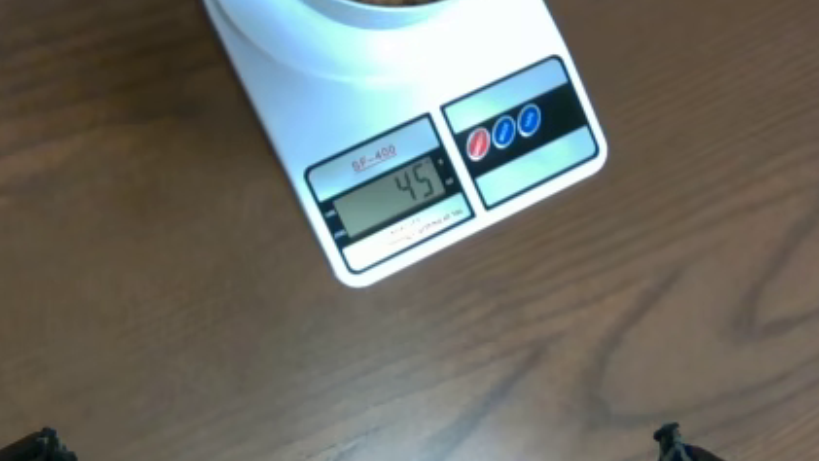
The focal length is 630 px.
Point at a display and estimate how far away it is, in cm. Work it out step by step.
Position in the image: (401, 189)
Endpoints: (342, 219), (437, 174)
Apparent size = sqrt((437 - 342)^2 + (219 - 174)^2) = 105 px
Real size ≈ 5.1 cm
Distance = focal length * real size / apparent size = 630 * 5.1 / 105 = 30.6 cm
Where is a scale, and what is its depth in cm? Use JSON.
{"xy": [428, 117], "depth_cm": 30.4}
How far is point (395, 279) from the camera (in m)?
0.318
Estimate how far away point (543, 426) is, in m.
0.321
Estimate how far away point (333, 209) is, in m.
0.297
